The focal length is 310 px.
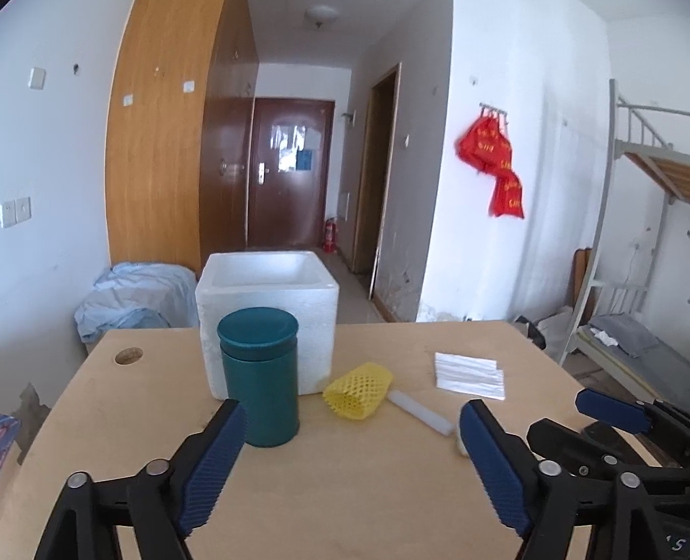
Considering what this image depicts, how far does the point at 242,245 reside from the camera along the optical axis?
355.9 centimetres

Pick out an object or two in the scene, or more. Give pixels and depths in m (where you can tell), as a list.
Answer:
- open white foam box (317,330): 0.390 m
- bunk bed (661,368)
- yellow foam net sleeve (358,391)
- dark teal lidded canister (259,375): 0.292 m
- white foam stick (421,413): 0.394 m
- wooden table (350,497): 0.267 m

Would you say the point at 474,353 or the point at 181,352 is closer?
the point at 181,352

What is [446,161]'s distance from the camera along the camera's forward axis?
1.59 m

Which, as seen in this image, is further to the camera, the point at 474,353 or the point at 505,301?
the point at 505,301

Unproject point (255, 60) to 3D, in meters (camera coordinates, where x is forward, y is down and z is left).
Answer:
(2.902, -2.596, 1.035)

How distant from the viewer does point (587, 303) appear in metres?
1.77

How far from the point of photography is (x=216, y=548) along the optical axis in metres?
0.19

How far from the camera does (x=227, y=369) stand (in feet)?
0.99

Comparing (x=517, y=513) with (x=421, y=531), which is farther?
(x=421, y=531)

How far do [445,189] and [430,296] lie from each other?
2.129ft

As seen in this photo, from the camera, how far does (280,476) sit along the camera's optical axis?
287mm

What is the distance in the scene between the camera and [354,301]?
8.786 ft

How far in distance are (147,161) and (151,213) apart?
29.2 centimetres

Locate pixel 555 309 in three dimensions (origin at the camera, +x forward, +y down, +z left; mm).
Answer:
(2169, 192, -1734)

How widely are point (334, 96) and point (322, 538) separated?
437.4cm

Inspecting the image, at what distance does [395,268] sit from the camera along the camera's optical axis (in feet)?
7.38

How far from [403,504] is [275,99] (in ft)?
14.04
